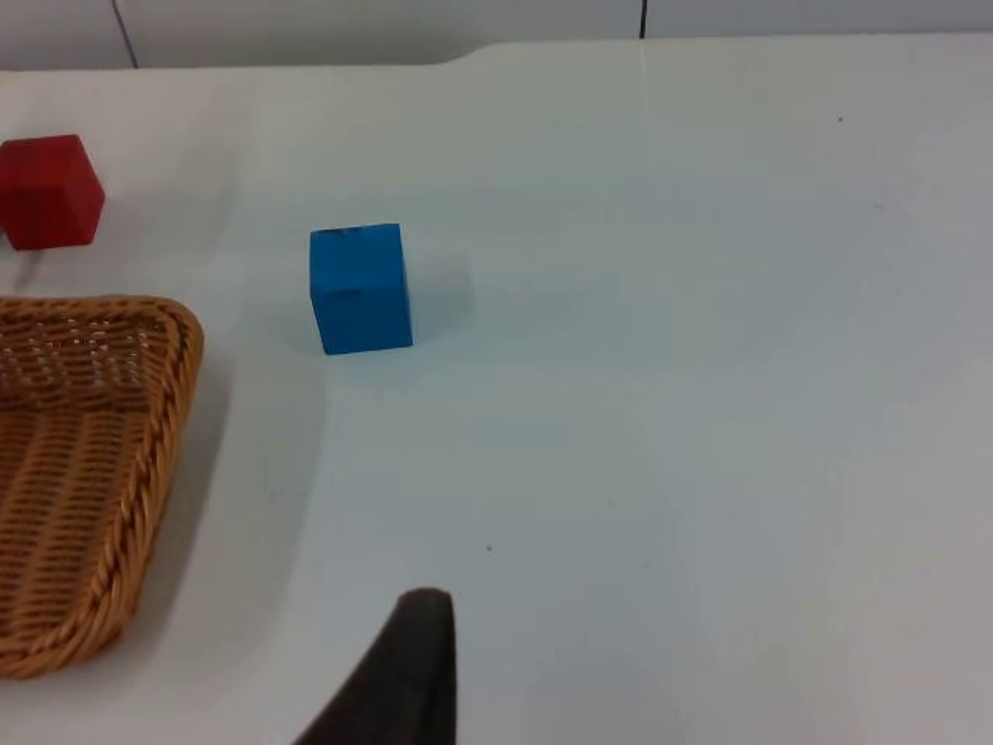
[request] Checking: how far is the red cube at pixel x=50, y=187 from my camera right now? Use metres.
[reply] ~0.564 metres
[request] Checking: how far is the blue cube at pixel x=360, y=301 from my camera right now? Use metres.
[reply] ~0.499 metres
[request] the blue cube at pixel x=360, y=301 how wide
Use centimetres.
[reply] ~5.0 centimetres
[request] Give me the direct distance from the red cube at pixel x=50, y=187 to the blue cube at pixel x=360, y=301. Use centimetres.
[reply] ~21.5 centimetres
